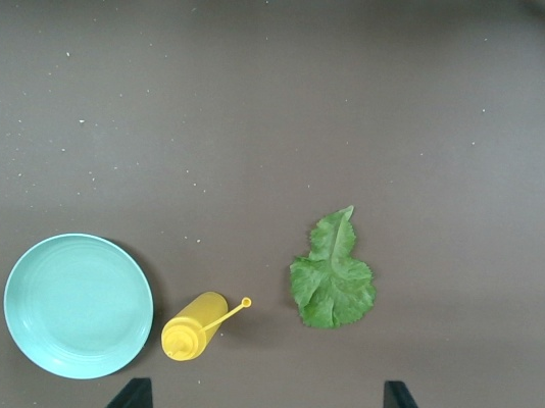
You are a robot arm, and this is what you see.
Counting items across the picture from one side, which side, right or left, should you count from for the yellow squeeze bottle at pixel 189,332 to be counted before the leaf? left
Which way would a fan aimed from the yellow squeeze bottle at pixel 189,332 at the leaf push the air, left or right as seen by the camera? right
